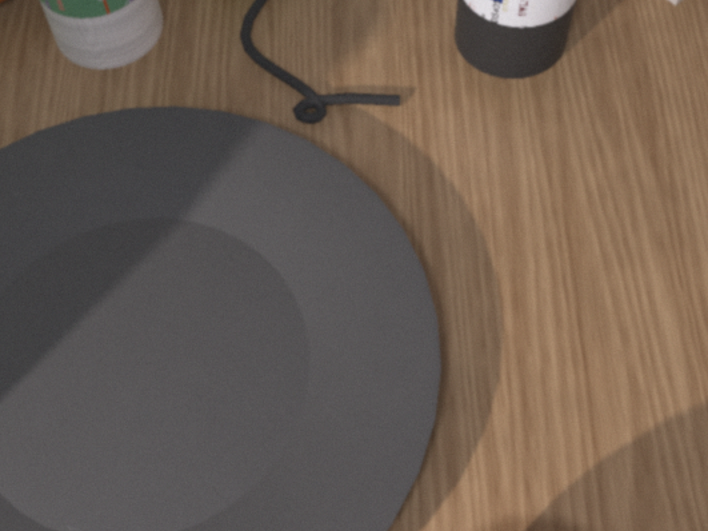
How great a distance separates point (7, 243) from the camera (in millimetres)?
493

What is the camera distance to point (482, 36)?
52.5 cm

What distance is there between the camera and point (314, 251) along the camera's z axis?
1.595 ft

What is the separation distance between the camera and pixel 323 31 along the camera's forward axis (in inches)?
22.21

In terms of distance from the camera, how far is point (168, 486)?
439 millimetres

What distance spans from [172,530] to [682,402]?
22.2 centimetres

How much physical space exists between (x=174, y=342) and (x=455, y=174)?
6.31 inches

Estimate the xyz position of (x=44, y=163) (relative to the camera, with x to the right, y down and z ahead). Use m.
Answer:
(-0.152, -0.050, 0.507)

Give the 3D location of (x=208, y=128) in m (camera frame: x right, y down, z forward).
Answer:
(-0.072, -0.068, 0.513)

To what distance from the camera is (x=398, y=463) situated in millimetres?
428

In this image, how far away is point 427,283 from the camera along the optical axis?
1.528 ft

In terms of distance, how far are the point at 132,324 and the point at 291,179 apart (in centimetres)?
10.2

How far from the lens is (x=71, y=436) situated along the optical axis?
0.450 metres

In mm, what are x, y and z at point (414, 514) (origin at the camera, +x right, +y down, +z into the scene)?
(25, 102, 435)

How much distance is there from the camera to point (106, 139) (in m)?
0.513
